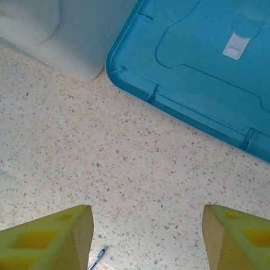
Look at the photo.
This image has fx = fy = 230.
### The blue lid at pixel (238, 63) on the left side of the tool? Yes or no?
No.

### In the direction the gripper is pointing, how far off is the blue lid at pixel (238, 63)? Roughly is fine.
It's 7 inches.

